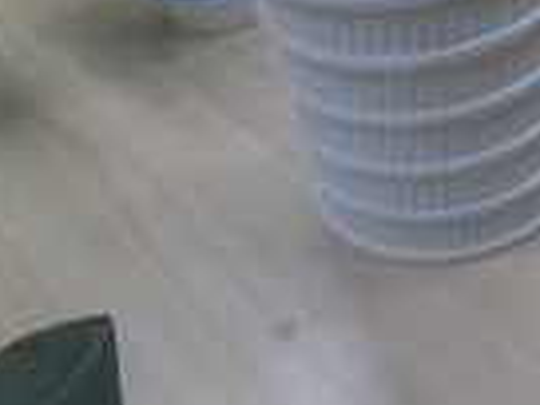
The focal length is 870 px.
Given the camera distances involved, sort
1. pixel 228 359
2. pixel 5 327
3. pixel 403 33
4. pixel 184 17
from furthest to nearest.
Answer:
pixel 184 17 → pixel 5 327 → pixel 228 359 → pixel 403 33

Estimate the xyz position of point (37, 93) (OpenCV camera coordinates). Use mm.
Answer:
(-87, -40, 347)

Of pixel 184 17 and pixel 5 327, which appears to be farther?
pixel 184 17

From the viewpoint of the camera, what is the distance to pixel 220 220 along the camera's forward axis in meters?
0.26

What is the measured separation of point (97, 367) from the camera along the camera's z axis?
0.09 m

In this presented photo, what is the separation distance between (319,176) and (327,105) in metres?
0.03

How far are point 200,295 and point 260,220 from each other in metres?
0.03

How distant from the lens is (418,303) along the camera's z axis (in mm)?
215

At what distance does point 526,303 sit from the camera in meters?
0.20

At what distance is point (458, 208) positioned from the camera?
21.1cm

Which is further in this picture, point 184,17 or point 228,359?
point 184,17

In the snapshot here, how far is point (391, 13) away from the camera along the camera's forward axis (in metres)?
0.18

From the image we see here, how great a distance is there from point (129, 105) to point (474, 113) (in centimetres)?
16.2

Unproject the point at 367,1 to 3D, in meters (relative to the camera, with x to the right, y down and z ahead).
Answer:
(0.020, -0.040, 0.178)

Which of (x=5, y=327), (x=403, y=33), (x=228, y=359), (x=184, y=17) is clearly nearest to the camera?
(x=403, y=33)

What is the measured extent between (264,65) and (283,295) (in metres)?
0.12

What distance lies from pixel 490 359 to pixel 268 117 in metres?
0.13

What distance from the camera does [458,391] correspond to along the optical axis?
191 millimetres

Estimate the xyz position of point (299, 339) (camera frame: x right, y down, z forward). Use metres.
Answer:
(0.008, 0.035, 0.216)

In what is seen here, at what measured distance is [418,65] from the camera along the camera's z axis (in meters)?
0.18

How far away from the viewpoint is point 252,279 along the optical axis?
9.36 inches

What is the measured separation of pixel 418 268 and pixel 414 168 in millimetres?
33
